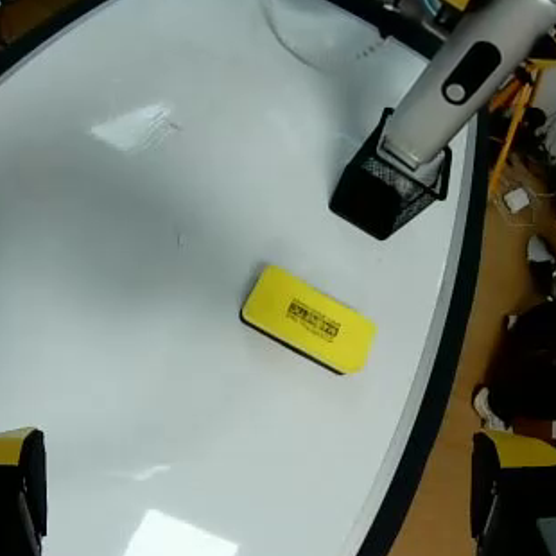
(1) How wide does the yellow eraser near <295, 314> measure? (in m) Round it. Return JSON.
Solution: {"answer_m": 0.05}
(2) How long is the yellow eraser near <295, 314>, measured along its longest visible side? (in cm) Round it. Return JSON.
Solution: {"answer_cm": 11}
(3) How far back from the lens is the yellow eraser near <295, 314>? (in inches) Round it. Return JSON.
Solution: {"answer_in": 12}
